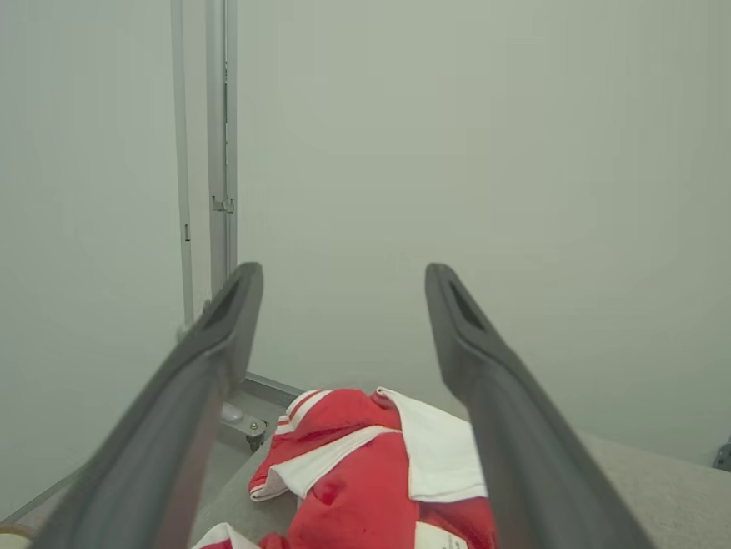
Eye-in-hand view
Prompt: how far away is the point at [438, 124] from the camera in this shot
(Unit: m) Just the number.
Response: 0.694

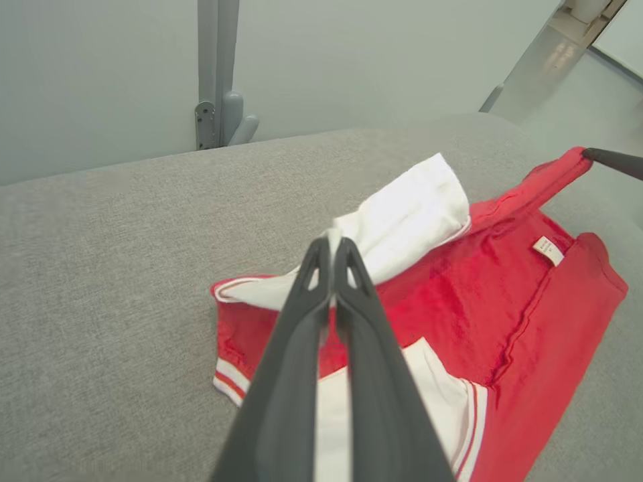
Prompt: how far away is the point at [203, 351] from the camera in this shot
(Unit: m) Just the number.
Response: 0.221

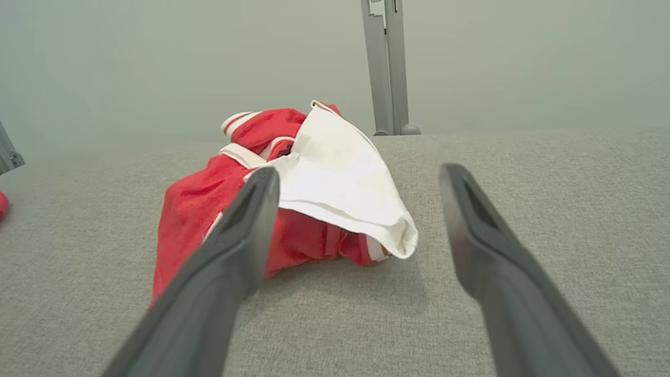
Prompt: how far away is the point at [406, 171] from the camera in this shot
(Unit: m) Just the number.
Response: 0.412

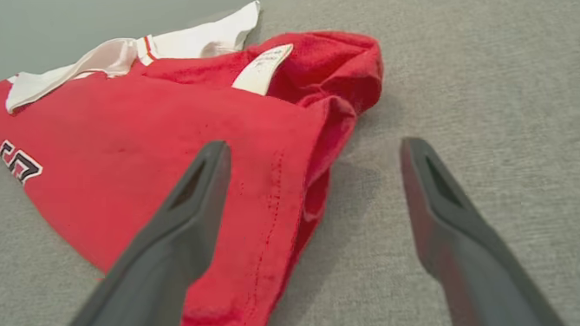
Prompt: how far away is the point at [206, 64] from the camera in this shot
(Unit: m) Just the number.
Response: 0.294

